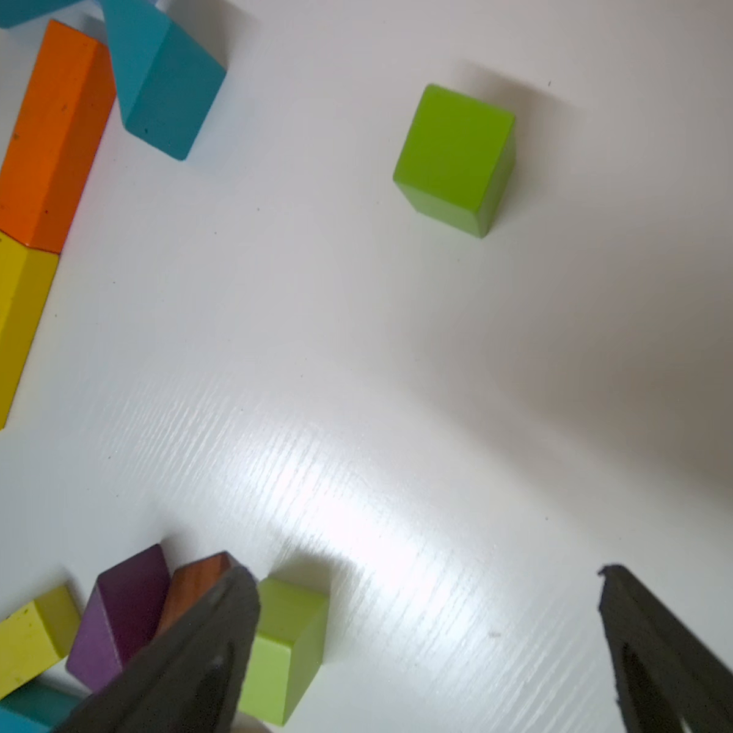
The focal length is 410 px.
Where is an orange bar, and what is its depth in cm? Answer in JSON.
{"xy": [66, 102], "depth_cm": 17.8}
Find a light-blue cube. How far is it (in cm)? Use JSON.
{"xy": [168, 77], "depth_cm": 15.7}
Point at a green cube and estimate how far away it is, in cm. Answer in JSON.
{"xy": [457, 156], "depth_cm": 12.8}
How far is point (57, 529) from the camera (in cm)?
19.3
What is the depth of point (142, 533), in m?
0.184
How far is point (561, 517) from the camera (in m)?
0.150
